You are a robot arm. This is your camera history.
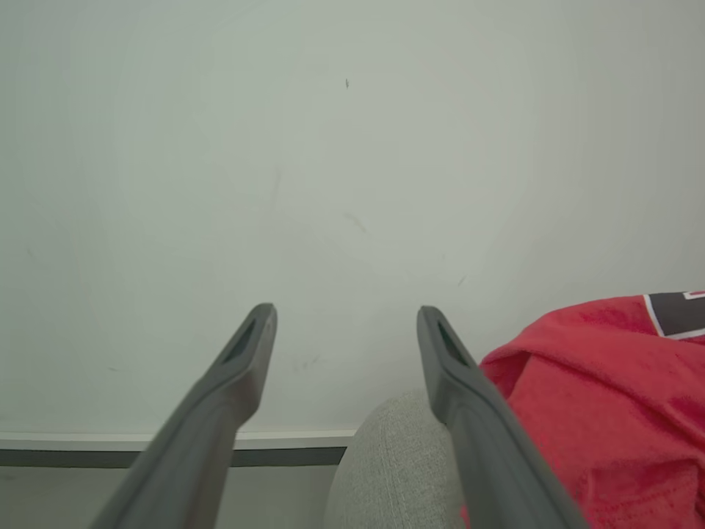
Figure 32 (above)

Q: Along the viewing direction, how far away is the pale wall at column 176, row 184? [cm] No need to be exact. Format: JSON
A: {"estimate_cm": 44}
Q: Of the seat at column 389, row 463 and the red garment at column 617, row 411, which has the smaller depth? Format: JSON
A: {"estimate": "red garment"}
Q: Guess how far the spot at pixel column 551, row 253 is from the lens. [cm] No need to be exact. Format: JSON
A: {"estimate_cm": 52}
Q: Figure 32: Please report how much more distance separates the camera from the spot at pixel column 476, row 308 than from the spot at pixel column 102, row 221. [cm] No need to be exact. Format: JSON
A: {"estimate_cm": 9}
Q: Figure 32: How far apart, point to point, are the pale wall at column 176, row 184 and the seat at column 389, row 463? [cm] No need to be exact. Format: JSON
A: {"estimate_cm": 39}
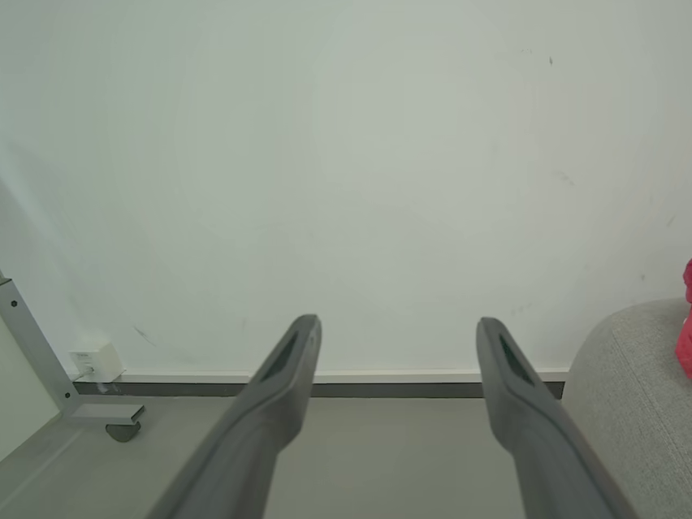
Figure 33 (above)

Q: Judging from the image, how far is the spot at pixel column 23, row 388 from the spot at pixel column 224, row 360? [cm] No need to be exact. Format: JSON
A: {"estimate_cm": 37}
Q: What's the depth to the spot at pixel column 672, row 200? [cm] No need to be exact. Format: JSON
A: {"estimate_cm": 53}
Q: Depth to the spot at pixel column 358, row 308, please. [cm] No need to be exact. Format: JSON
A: {"estimate_cm": 76}
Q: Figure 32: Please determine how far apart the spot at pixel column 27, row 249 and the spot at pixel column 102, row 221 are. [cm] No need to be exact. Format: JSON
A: {"estimate_cm": 11}
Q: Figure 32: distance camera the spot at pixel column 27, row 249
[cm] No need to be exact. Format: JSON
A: {"estimate_cm": 45}
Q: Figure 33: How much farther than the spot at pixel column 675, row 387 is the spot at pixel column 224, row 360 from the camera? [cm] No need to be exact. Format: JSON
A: {"estimate_cm": 64}
